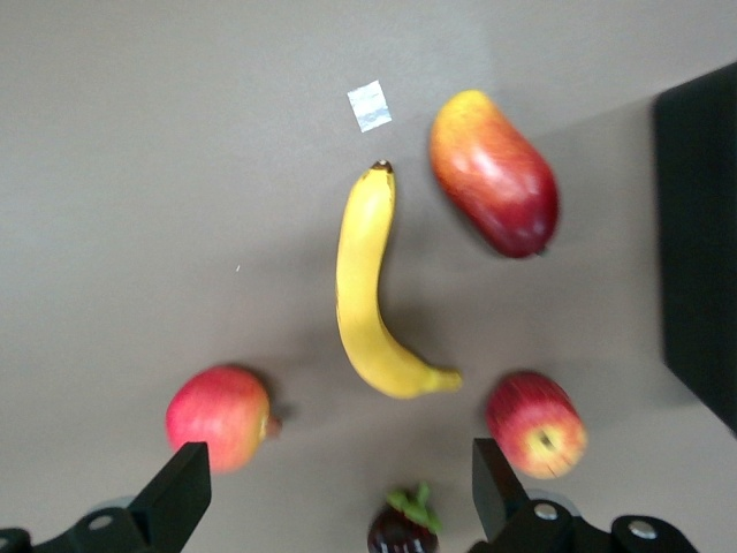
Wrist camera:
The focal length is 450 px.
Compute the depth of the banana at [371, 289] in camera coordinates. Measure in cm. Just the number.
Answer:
32.9
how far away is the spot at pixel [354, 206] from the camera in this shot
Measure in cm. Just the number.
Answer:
31.6
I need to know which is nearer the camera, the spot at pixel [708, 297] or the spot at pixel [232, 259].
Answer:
spot at pixel [708, 297]
